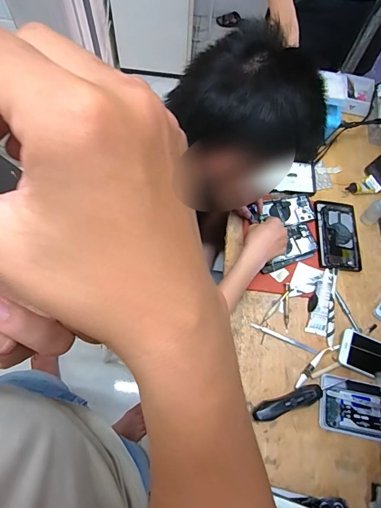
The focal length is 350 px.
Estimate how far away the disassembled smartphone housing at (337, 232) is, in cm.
81.6
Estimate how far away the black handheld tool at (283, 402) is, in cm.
66.3
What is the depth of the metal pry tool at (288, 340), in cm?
73.1
